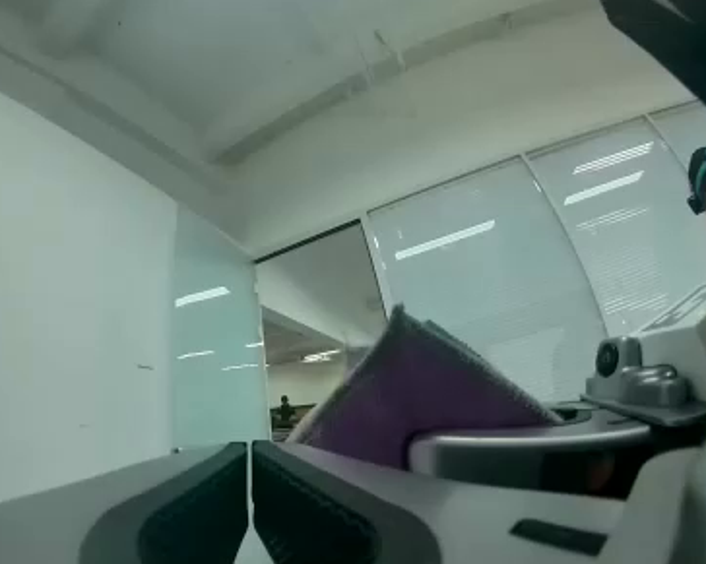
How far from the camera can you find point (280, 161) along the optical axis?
6.869 feet

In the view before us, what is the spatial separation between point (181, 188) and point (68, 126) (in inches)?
30.84

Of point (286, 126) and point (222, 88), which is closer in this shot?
point (222, 88)

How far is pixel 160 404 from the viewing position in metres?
0.98

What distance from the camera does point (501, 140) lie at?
1720 mm

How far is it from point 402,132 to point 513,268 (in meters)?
1.06

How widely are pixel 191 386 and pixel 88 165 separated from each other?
115.5 centimetres

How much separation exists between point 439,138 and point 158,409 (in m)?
2.15

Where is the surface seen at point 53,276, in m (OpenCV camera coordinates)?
(-1.031, -0.045, 0.675)

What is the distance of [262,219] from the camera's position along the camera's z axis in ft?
6.54

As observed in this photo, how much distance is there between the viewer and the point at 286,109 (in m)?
1.92

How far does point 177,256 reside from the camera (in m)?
1.30

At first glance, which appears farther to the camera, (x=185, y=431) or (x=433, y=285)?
(x=433, y=285)

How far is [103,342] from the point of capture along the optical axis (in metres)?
0.81

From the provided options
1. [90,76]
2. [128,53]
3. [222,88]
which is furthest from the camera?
[222,88]

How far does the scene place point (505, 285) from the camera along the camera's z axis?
1561mm

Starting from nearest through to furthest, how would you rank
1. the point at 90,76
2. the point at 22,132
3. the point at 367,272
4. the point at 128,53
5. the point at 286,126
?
the point at 22,132, the point at 90,76, the point at 128,53, the point at 286,126, the point at 367,272

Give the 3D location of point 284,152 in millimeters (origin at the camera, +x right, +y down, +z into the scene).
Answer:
(-472, -995, 2106)

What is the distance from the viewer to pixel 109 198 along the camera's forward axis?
973 millimetres

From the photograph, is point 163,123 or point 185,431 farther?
point 163,123

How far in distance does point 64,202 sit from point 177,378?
92.4cm

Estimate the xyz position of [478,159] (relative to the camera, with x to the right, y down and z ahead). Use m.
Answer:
(0.752, -0.700, 1.726)

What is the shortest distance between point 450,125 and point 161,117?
189.7 centimetres
